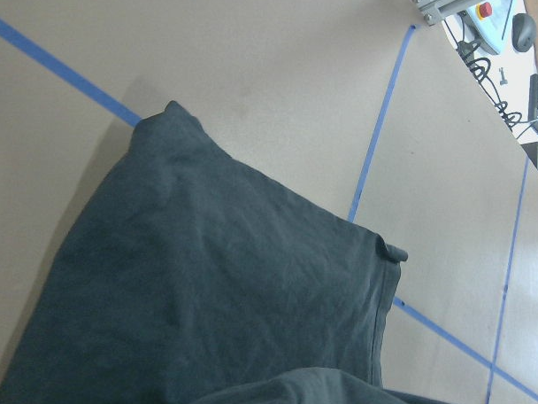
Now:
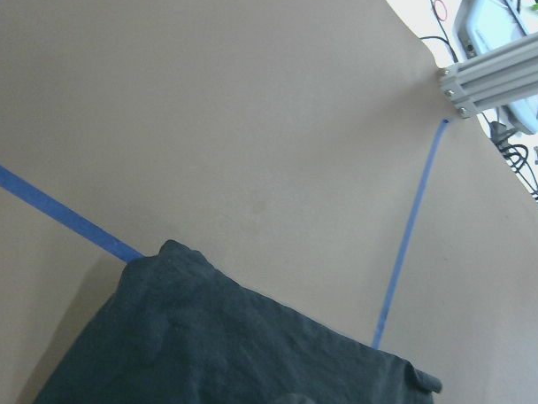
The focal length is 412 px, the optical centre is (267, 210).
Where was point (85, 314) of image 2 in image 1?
[103, 167]
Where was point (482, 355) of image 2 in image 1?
[444, 239]
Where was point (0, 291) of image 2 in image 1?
[31, 141]
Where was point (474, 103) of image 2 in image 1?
[439, 9]
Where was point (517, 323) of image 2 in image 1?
[476, 216]
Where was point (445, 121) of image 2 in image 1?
[412, 27]
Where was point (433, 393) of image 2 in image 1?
[400, 263]
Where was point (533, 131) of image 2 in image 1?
[497, 51]
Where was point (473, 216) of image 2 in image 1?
[438, 117]
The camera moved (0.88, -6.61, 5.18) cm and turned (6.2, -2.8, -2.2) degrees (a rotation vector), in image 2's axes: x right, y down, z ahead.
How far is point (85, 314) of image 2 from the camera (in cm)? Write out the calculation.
Same point in image 1: (103, 167)
Lens distortion: small
Without the rotation = (103, 167) rotated by (-6.2, 2.8, 2.2) degrees = (128, 206)
Disparity in y = 206 - 314 = -108 px
Pixels from centre = 206 - 210 = -4 px
Depth = (focal length × move down - pixels from centre × move ahead) / disparity = (412 × (-6.61) - (-4) × 5.18) / (-108) = (-2723.32 - (-20.72)) / (-108) = -2702.6 / (-108) = 25.0 cm
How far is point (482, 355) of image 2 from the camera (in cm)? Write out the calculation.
Same point in image 1: (444, 239)
Lens distortion: small
Without the rotation = (444, 239) rotated by (-6.2, 2.8, 2.2) degrees = (469, 293)
Disparity in y = 293 - 355 = -62 px
Pixels from centre = 293 - 210 = 83 px
Depth = (focal length × move down - pixels from centre × move ahead) / disparity = (412 × (-6.61) - 83 × 5.18) / (-62) = (-2723.32 - 429.94) / (-62) = -3153.26 / (-62) = 50.9 cm
